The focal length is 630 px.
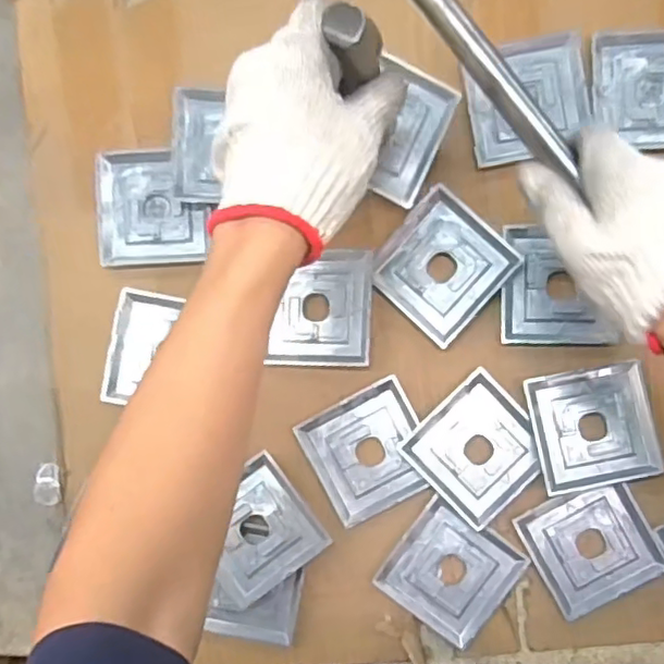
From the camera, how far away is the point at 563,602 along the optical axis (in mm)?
427

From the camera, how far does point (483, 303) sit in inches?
19.23

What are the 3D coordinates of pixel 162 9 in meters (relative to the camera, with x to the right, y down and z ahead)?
(-0.121, -0.238, 0.603)

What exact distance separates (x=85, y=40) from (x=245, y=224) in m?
0.31

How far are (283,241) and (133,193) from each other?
23.9 cm

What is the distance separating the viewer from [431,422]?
480 mm

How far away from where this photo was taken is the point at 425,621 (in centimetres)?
45.0

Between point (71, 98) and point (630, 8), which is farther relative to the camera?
point (71, 98)

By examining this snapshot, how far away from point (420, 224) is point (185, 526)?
302 millimetres

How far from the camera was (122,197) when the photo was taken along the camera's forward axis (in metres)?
0.58

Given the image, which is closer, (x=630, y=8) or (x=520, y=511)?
(x=520, y=511)

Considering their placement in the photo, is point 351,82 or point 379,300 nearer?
point 351,82

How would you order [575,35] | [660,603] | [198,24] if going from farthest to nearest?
[198,24], [575,35], [660,603]

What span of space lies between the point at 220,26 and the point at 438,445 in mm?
369

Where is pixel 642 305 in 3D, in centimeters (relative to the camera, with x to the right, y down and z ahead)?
(17.1, -1.4, 33.5)

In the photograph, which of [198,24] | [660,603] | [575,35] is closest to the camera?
[660,603]

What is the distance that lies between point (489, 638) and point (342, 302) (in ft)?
0.94

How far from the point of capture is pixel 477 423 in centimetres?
47.1

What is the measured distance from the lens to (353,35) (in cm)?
40.5

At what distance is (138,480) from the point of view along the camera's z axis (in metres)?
0.31

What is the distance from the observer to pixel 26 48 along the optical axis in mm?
627

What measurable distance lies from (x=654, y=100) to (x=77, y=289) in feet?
1.55

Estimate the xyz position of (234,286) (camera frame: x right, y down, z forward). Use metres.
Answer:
(-0.047, -0.018, 0.361)
